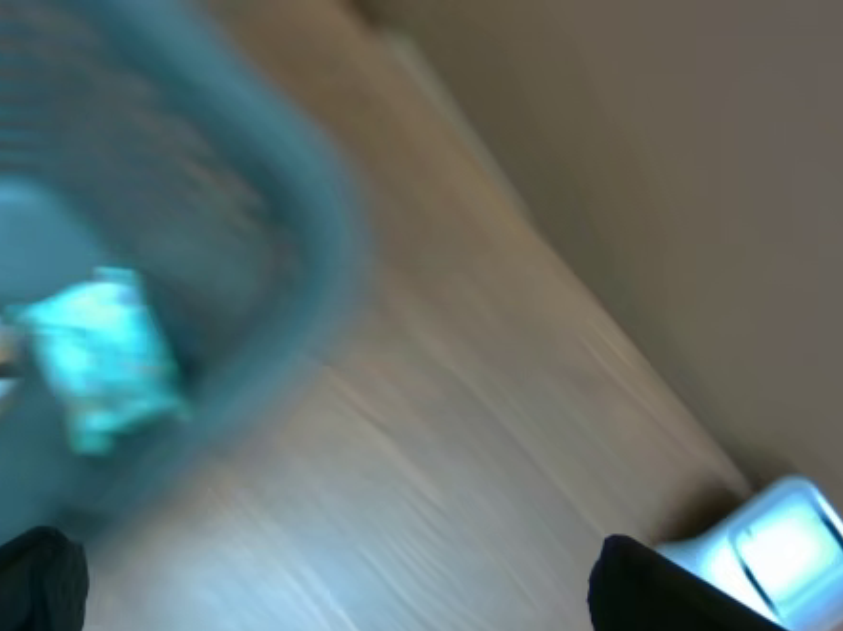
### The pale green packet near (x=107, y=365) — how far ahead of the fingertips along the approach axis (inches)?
11.9 inches

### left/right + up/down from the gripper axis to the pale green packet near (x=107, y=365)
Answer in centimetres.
left 15.3 centimetres, then down 12.6 centimetres

